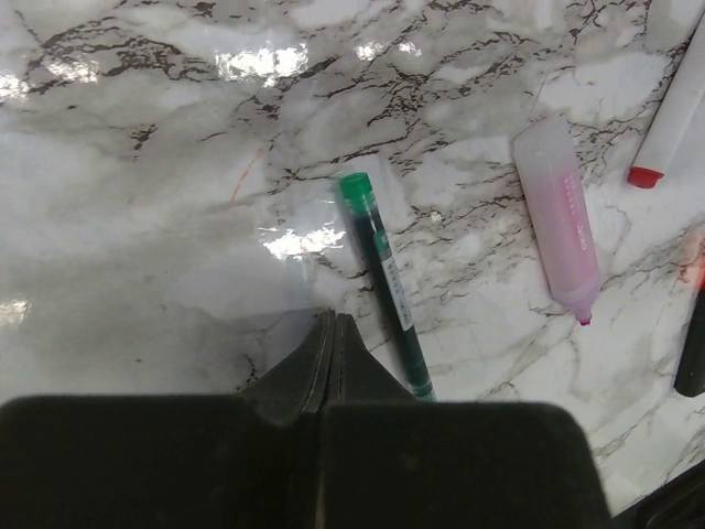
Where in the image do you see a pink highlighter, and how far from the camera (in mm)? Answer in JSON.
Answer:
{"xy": [557, 226], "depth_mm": 171}

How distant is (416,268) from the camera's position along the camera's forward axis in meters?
0.162

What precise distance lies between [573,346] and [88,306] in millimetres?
216

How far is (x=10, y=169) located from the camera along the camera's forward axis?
0.101 m

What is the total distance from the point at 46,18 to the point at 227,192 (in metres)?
0.055

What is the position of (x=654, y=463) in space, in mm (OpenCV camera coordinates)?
(218, 141, 310)

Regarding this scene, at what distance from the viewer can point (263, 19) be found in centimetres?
11.5

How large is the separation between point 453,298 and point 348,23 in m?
0.106

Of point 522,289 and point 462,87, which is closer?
point 462,87

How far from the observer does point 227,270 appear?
0.132 metres

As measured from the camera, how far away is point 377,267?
5.74 inches

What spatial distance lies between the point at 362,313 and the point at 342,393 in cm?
7.7

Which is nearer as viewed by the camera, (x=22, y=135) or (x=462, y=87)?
(x=22, y=135)

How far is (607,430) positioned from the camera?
0.869 ft

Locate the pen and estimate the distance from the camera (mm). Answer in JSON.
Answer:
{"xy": [384, 292], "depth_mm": 150}

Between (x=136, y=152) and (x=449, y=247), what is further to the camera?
(x=449, y=247)

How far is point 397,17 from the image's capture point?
0.427ft

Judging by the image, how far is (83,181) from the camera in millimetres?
108

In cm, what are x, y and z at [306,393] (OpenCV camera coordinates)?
(-0.9, 2.3, 8.1)
